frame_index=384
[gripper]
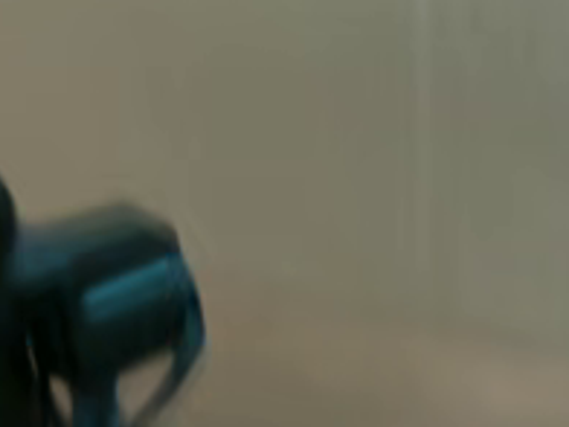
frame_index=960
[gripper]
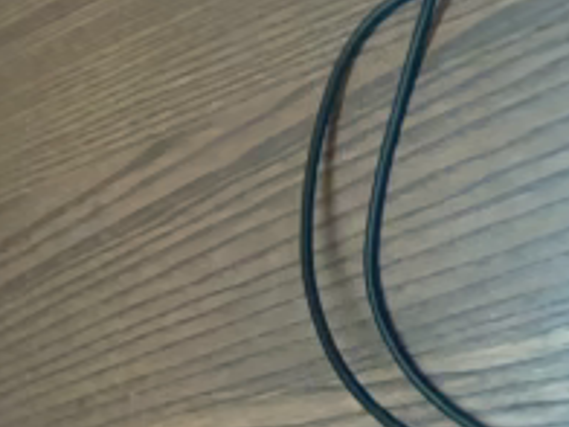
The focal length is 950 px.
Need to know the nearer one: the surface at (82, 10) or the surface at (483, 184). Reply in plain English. Between the surface at (82, 10) and the surface at (483, 184), the one closer to the camera is the surface at (483, 184).
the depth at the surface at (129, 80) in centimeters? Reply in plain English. The picture puts the surface at (129, 80) at a depth of 43.4 cm.
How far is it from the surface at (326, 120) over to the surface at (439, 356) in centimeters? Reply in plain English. In the real scene, the surface at (326, 120) and the surface at (439, 356) are separated by 10.3 cm, point to point.
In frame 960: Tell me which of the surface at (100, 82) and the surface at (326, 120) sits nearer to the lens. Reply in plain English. Between the surface at (100, 82) and the surface at (326, 120), the one that comes first in depth is the surface at (326, 120).
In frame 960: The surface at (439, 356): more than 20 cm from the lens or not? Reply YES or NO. YES
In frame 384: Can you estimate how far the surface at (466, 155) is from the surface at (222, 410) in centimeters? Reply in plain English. The straight-line distance between the surface at (222, 410) and the surface at (466, 155) is 24.9 cm.
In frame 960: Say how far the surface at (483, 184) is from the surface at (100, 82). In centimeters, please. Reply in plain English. Taking depth into account, the surface at (483, 184) and the surface at (100, 82) are 19.7 cm apart.
